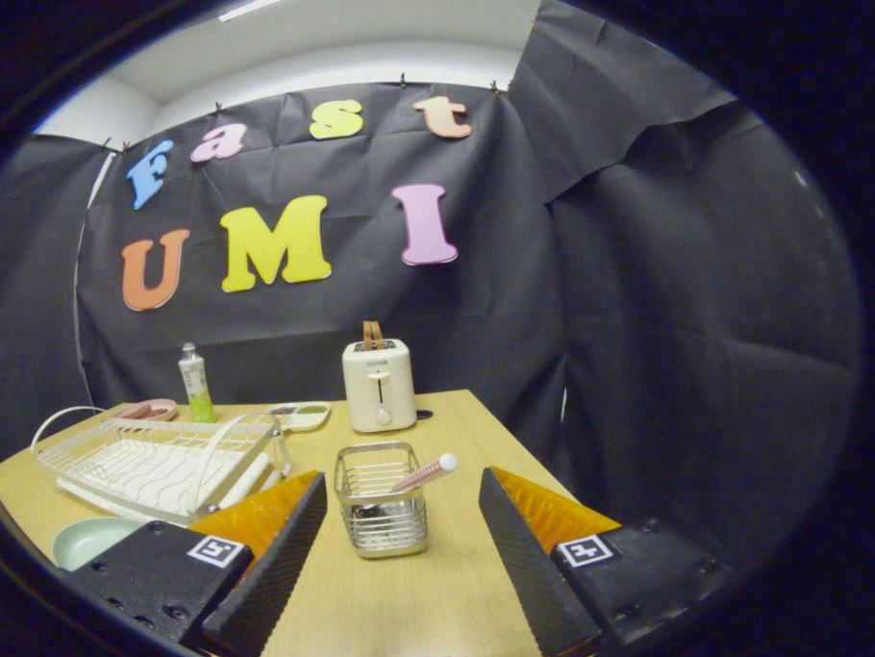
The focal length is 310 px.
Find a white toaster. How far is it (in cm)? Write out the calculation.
Pixel: (379, 385)
Edge pixels: (346, 389), (412, 381)
Apparent size = sqrt((412 - 346)**2 + (389 - 381)**2) = 66 px
Actual size ~ 11.4 cm
Depth = focal length * actual size / apparent size = 310 * 11.4 / 66 = 53.5 cm
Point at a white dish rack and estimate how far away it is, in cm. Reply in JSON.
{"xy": [160, 467], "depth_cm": 31.6}
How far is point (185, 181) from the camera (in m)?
0.632
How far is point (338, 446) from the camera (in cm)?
48.1
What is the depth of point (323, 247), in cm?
74.1
